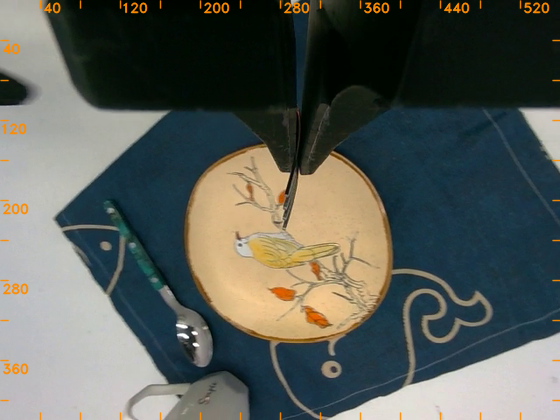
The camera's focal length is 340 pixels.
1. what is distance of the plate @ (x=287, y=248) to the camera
About 0.333 meters
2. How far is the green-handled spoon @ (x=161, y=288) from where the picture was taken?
About 0.379 meters
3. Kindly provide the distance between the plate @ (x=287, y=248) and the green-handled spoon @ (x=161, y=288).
About 0.156 meters
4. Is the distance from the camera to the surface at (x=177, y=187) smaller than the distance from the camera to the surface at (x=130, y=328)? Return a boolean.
True
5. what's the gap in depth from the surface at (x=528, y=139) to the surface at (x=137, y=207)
About 0.101 meters
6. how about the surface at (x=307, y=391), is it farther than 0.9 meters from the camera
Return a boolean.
False
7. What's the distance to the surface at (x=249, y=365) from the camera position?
About 0.381 meters
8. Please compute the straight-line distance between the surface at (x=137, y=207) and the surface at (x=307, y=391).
About 0.274 meters
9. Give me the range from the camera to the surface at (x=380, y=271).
About 0.303 meters
